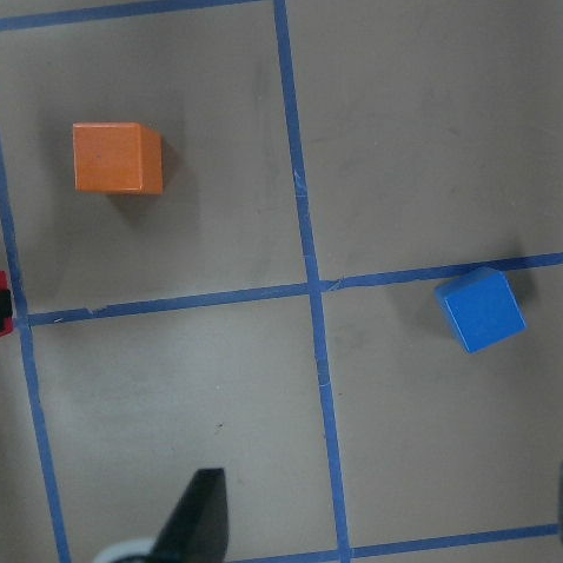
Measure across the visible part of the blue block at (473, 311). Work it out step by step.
Actual size ≈ 5.2 cm
Edges: (449, 322), (512, 294)
Size in the image = √((512 − 449)² + (322 − 294)²) = 69 px
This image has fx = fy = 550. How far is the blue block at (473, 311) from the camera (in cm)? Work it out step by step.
Distance = focal length × actual size ÷ size in the image = 550 × 5.2 ÷ 69 = 41.4 cm
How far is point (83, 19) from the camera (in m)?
0.435
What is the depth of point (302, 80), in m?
0.442
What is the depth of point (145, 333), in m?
0.461
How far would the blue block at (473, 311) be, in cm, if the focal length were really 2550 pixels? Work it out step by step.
Distance = focal length × actual size ÷ size in the image = 2550 × 5.2 ÷ 69 = 192.2 cm
